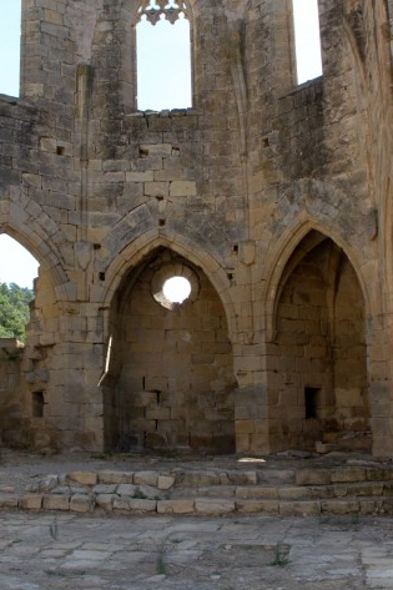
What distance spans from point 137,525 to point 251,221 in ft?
22.8

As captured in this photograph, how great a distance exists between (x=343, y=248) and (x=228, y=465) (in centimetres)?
342

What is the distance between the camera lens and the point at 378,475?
10.9 meters

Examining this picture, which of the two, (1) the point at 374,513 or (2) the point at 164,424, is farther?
(2) the point at 164,424

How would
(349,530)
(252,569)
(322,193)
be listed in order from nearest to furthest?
(252,569), (349,530), (322,193)

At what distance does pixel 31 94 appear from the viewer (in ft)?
49.4

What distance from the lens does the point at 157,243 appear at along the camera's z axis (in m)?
15.3

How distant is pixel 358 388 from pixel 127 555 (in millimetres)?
8241

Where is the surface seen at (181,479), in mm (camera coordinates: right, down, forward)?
(-162, 1994, 10819)

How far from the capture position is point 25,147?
48.4 feet

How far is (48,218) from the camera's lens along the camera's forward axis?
1490 cm

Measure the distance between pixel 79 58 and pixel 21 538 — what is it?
9.40 meters

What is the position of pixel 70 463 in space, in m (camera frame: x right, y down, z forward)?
(-1.73, 2.30, 13.65)

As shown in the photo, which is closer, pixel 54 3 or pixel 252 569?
pixel 252 569

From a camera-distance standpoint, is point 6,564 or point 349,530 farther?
point 349,530

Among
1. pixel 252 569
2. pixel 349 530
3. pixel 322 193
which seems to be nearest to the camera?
pixel 252 569

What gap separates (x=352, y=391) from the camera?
15.3 m

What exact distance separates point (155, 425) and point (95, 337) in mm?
1900

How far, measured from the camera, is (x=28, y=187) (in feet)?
48.3

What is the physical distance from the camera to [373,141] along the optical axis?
12807 mm

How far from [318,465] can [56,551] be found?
526 centimetres

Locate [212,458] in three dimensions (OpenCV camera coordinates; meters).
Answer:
(0.23, 2.35, 14.37)

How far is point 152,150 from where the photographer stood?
15.4m
